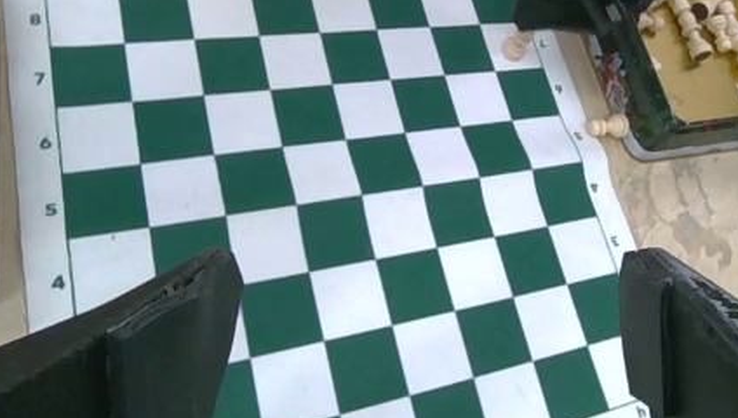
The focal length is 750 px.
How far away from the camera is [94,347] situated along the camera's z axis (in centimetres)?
10.0

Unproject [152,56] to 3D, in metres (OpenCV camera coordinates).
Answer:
(-0.118, -0.085, 0.429)

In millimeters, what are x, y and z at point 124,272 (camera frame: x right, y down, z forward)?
(-116, 29, 385)

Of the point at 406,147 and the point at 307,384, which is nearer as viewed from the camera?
the point at 307,384

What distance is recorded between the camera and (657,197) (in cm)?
48.0

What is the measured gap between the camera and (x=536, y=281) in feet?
1.425

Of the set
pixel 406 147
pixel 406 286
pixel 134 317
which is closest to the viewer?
pixel 134 317

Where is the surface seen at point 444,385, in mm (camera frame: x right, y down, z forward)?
(41, 92, 400)

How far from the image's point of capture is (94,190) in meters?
0.396

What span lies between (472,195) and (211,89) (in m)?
0.161

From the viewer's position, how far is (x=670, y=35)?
536 millimetres

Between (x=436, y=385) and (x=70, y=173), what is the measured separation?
0.214 m

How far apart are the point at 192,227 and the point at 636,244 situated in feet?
0.874

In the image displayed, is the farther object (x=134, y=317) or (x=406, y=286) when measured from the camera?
(x=406, y=286)

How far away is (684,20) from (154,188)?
394mm

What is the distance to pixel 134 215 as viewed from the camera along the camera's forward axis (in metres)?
0.396

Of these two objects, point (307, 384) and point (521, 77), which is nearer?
point (307, 384)

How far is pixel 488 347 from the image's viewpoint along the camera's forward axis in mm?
413

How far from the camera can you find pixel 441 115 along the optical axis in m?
0.460

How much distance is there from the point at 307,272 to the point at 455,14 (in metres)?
0.206

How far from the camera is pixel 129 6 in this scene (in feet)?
1.436

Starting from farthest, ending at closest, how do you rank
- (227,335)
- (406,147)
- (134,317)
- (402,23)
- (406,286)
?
(402,23), (406,147), (406,286), (227,335), (134,317)
